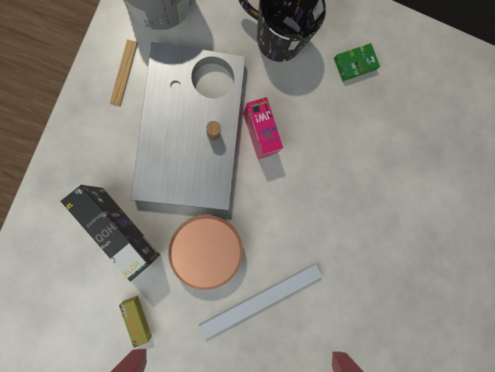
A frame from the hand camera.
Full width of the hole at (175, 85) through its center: 13 millimetres
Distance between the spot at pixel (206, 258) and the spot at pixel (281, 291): 106 millimetres
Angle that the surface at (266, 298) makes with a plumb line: 90°
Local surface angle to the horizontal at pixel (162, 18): 89°
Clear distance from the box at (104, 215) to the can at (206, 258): 14 millimetres
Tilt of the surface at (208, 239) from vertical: 90°
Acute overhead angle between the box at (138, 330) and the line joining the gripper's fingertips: 69°
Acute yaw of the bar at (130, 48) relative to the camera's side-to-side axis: 77°
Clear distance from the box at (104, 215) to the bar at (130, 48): 103 millimetres
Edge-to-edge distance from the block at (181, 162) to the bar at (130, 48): 22 millimetres
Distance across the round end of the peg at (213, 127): 16 millimetres
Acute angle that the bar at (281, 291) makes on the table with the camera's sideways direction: 26°
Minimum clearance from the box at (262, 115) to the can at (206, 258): 86 millimetres
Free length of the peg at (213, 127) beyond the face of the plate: 31 millimetres
